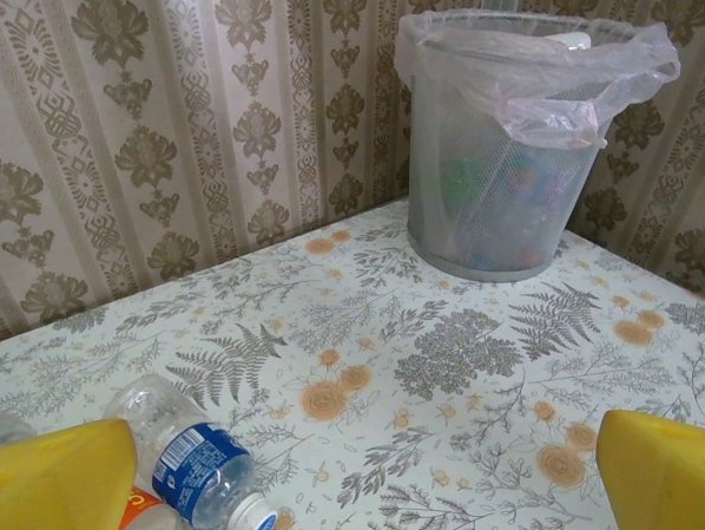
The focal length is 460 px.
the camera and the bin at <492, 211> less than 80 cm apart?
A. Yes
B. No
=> A
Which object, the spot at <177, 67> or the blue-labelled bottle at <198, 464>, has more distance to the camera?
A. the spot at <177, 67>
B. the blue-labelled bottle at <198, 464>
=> A
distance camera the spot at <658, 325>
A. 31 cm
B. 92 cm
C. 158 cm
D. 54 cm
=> D
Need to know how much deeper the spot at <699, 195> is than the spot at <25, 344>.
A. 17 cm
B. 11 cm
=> B
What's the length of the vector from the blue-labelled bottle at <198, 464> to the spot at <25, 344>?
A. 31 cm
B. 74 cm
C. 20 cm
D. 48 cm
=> A
